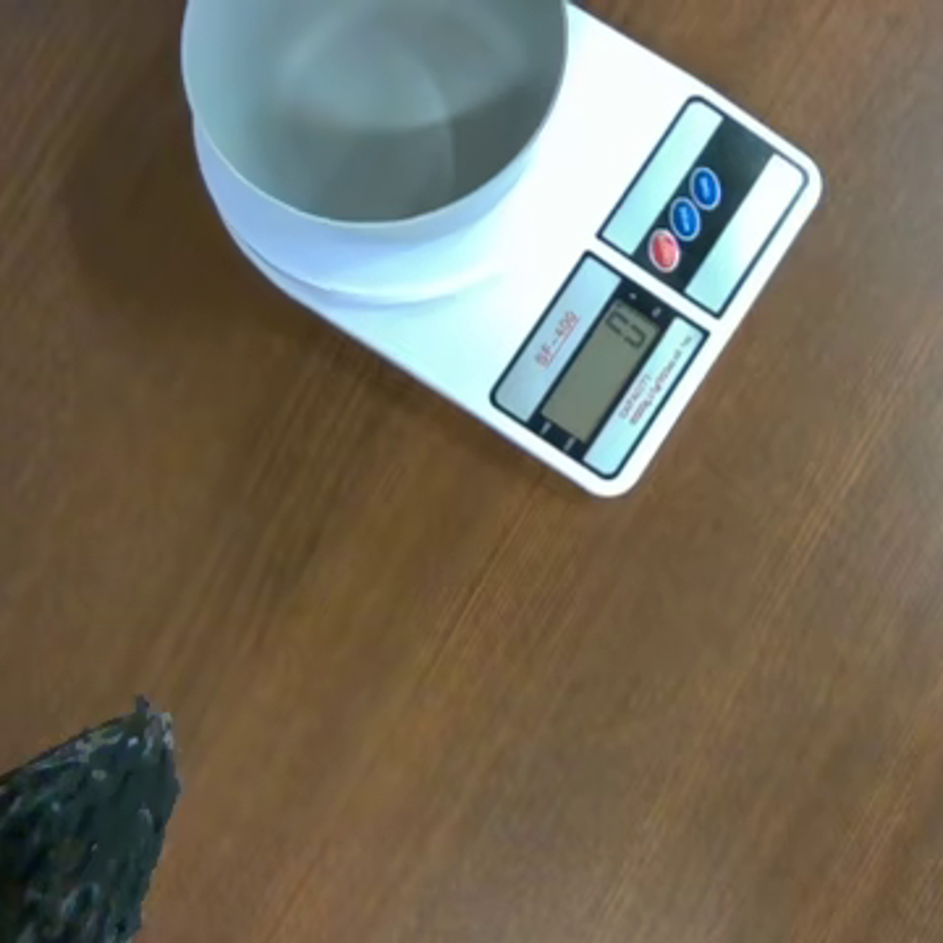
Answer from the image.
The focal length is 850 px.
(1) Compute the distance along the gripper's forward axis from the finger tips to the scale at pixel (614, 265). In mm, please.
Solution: 248
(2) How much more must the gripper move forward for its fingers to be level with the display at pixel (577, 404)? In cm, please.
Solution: 22.2
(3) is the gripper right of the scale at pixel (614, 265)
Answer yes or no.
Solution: no
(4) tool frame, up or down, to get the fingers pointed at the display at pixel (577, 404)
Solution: down
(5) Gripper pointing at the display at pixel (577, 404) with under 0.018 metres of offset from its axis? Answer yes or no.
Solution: no
